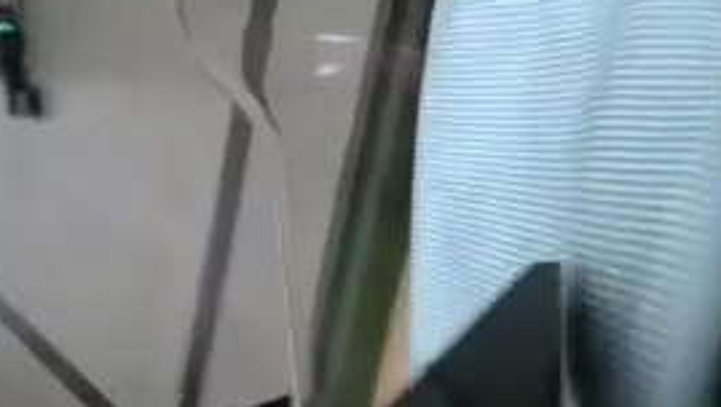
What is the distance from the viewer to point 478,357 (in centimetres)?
7.8

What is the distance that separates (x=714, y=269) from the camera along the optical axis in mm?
80

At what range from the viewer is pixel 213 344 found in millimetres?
1912

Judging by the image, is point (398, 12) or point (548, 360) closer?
point (548, 360)

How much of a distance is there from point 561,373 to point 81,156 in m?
2.24

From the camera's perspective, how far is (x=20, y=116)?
2.41 meters

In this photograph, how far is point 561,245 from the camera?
0.315ft

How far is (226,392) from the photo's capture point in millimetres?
1888

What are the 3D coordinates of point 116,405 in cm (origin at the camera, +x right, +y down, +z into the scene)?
(-54.8, 46.7, 220.4)

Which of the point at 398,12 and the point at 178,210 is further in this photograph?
the point at 178,210

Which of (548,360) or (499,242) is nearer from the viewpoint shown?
(548,360)

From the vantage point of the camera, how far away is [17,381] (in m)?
2.55

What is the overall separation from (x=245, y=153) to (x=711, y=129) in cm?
171.2

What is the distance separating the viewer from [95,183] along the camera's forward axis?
2187 millimetres

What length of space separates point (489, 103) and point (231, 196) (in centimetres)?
171.9

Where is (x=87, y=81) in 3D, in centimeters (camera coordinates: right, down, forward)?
(-61.5, -28.6, 216.6)

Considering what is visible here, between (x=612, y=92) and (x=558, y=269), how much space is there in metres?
0.02

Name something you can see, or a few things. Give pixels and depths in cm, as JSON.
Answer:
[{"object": "light blue towel", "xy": [700, 124], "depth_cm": 8.4}]
